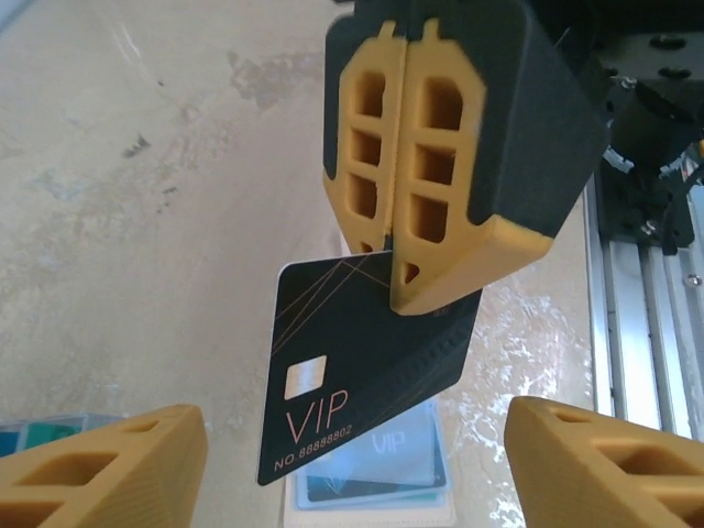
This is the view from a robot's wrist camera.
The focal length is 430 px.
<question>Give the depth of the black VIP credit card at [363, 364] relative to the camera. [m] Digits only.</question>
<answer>0.110</answer>
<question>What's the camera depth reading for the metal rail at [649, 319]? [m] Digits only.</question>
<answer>0.324</answer>
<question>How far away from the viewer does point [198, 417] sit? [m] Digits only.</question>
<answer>0.092</answer>
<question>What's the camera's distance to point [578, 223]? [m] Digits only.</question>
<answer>0.366</answer>
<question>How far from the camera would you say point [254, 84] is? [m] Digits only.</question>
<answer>0.478</answer>
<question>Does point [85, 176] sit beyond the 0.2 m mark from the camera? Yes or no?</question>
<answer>yes</answer>
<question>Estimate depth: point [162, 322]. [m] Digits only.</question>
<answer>0.338</answer>
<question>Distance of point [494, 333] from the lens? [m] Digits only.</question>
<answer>0.321</answer>
